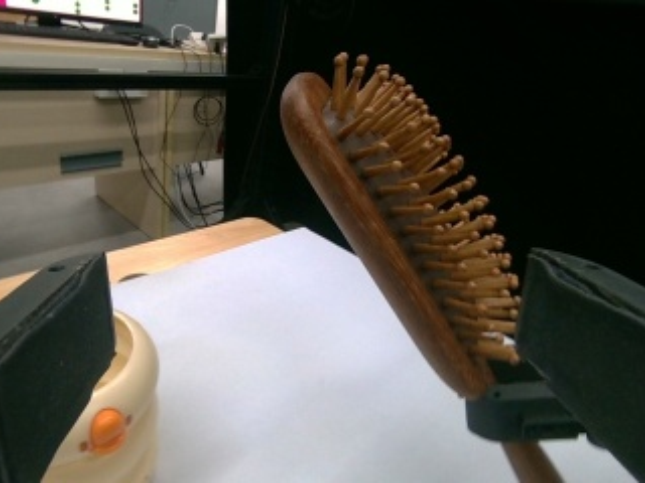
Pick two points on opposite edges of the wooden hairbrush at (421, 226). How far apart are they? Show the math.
True size: about 10.7 cm
Edges: (333, 87), (507, 361)
Size in pixels = sqrt((507 - 333)^2 + (361 - 87)^2) = 325 px
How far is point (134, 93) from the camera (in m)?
1.422
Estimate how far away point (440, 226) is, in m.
0.133
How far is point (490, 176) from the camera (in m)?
1.144
